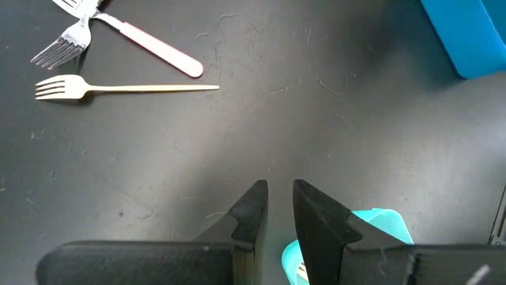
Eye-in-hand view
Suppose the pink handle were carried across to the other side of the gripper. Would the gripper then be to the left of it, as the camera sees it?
Yes
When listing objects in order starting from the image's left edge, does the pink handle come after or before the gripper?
Before
